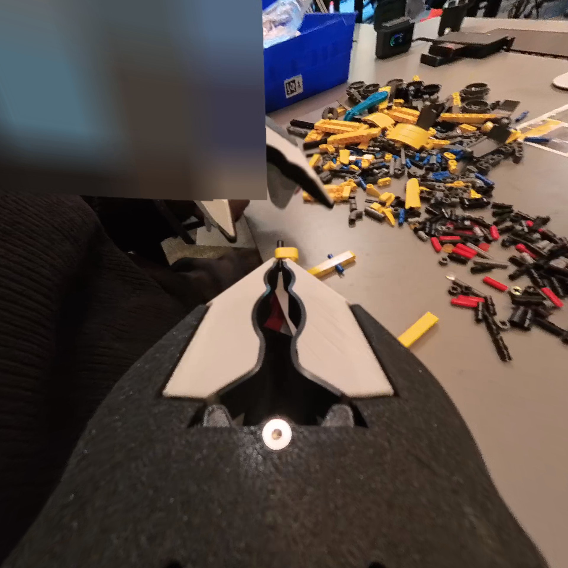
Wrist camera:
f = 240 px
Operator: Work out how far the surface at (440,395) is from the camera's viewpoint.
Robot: ~6.4cm
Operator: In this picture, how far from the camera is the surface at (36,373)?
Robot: ~15.6cm
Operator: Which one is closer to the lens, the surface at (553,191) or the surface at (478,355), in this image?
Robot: the surface at (478,355)
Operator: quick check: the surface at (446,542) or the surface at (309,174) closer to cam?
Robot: the surface at (446,542)
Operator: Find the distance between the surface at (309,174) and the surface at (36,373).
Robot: ~23.8cm
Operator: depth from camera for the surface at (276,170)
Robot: ~22.2cm
